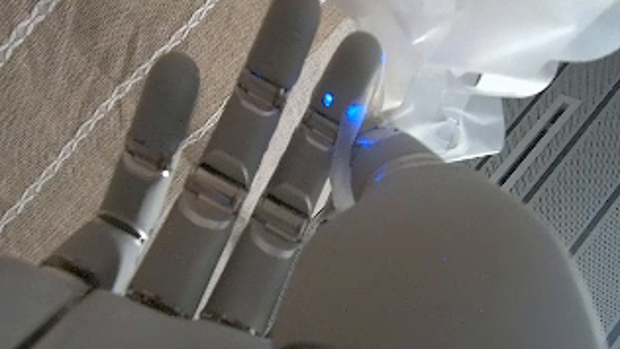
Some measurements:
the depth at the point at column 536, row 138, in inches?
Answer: 66.0
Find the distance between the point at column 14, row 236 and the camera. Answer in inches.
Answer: 19.3
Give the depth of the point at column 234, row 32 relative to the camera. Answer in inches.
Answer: 22.7
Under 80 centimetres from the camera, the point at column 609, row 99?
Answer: No.
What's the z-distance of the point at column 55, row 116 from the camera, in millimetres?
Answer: 476
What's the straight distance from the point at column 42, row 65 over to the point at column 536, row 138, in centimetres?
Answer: 165.3
